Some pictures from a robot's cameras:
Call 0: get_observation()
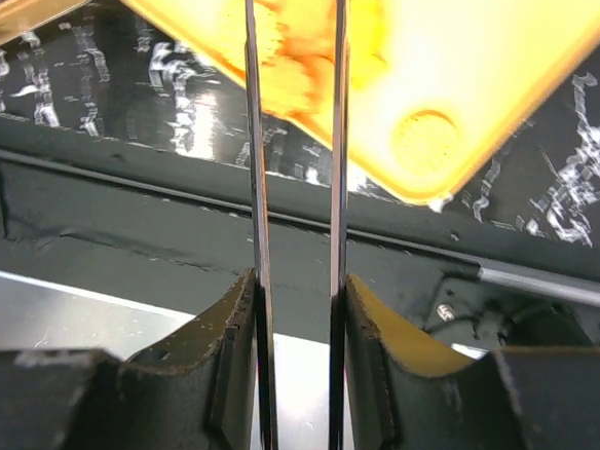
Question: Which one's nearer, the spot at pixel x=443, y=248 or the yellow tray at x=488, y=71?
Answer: It's the yellow tray at x=488, y=71.

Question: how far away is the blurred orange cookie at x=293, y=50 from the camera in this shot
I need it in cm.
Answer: Roughly 28.7 centimeters.

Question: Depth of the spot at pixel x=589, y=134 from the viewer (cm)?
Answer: 29.7 centimeters or so.

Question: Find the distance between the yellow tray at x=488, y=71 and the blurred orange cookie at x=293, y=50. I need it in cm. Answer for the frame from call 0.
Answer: Looks like 14.1 centimeters.

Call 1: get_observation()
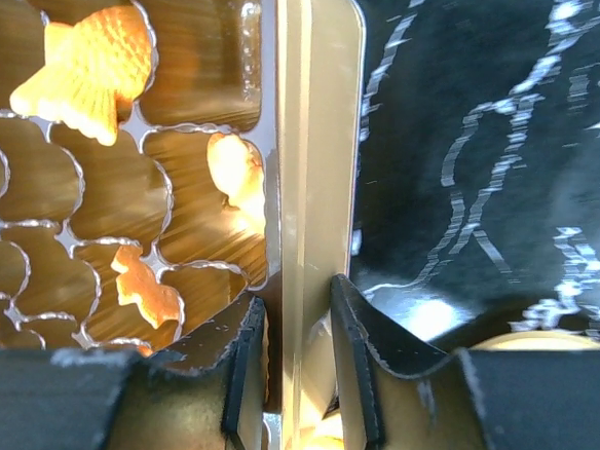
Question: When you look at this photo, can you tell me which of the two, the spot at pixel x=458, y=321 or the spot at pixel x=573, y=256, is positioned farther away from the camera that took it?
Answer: The spot at pixel x=458, y=321 is the more distant one.

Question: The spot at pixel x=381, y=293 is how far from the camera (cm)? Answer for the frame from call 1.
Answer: The depth is 15.8 centimeters.

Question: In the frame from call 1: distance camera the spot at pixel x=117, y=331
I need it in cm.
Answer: Looks like 16.5 centimeters.

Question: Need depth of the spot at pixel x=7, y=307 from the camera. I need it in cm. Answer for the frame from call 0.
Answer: Looks like 43.2 centimeters.

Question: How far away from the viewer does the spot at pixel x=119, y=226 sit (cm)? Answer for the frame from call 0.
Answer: The depth is 37.5 centimeters.

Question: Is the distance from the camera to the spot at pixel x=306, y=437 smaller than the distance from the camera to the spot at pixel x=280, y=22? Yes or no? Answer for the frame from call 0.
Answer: no

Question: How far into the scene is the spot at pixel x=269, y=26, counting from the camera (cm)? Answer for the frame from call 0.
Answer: 28.1 centimeters from the camera.

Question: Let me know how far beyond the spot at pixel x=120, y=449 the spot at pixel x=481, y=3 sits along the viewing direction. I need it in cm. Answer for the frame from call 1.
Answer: Roughly 8.1 centimeters farther from the camera.

